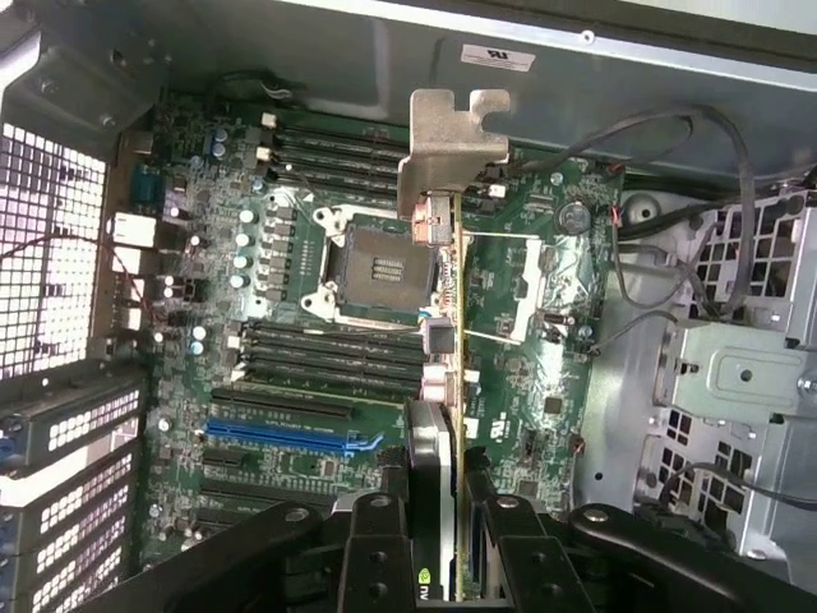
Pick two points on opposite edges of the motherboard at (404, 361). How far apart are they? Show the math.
Physical size ≈ 28.8 cm
Opposite edges: (150, 328), (587, 385)
Size in the image = sqrt((587 - 150)^2 + (385 - 328)^2) = 441 px
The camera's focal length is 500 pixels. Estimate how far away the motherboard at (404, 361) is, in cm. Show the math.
Depth = focal length * physical size / size in the image = 500 * 28.8 / 441 = 32.7 cm
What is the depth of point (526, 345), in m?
0.33
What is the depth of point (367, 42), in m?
0.22
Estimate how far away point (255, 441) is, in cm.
33.1
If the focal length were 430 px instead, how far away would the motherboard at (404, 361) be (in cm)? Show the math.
Depth = focal length * physical size / size in the image = 430 * 28.8 / 441 = 28.1 cm
